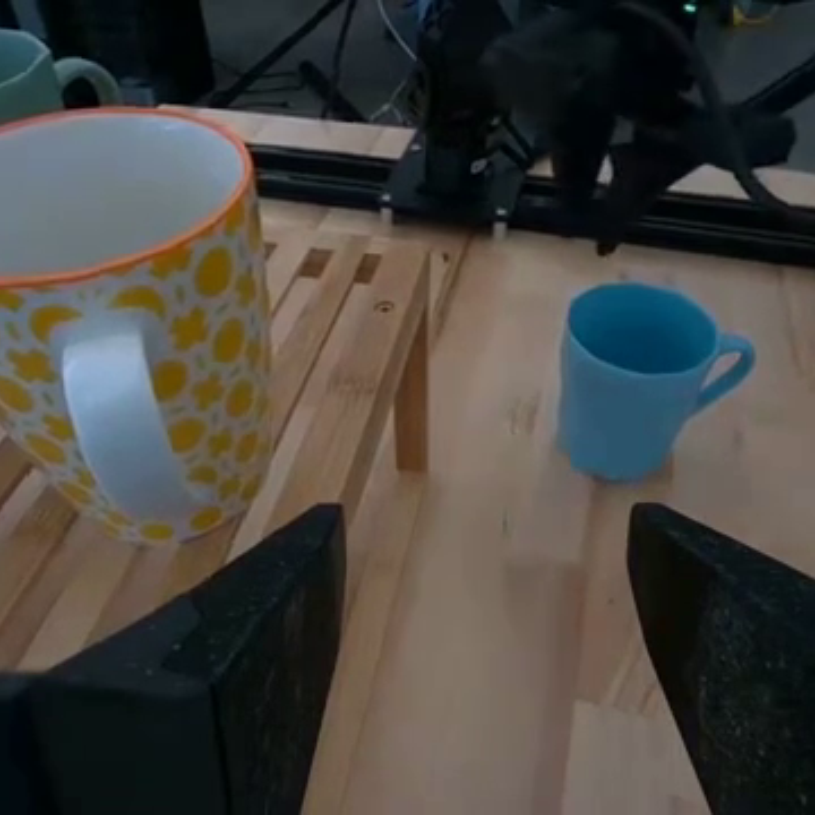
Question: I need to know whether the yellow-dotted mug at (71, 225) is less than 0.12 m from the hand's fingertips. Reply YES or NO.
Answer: NO

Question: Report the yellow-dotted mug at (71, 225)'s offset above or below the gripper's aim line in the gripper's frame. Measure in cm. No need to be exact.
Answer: 4 cm up

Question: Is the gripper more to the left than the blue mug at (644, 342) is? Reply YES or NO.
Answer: YES

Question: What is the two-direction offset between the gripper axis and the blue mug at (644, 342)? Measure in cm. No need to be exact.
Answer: 12 cm right, then 6 cm down

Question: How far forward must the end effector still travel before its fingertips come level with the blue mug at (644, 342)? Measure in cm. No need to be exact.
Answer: 35 cm

